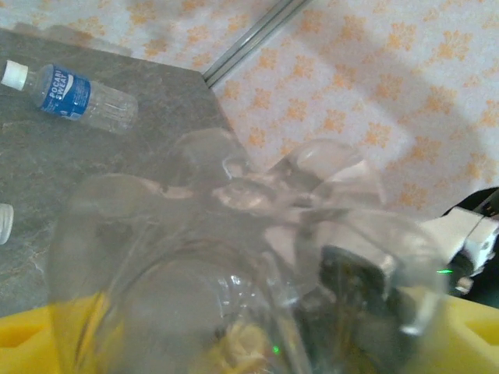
The end effector points straight at the white cap @ column 16, row 72 after shifting 11 in to the left and 2 in up.
The blue-labelled bottle @ column 61, row 93 sits 16 in from the gripper's fingertips.
The remaining forward travel before the fingers are even with the white cap @ column 16, row 72 is 12 in.
